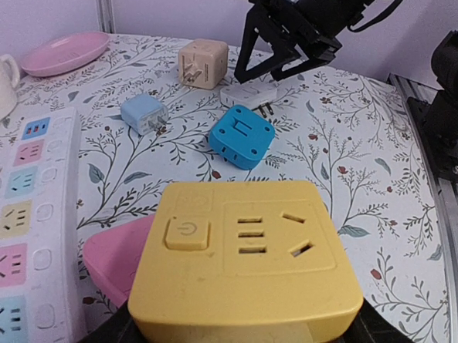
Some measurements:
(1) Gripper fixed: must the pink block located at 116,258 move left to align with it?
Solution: No.
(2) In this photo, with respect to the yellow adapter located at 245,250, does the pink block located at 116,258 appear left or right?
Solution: Left.
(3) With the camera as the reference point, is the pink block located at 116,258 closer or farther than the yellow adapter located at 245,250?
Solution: Farther.
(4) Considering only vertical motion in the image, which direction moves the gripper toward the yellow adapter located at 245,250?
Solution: Up.
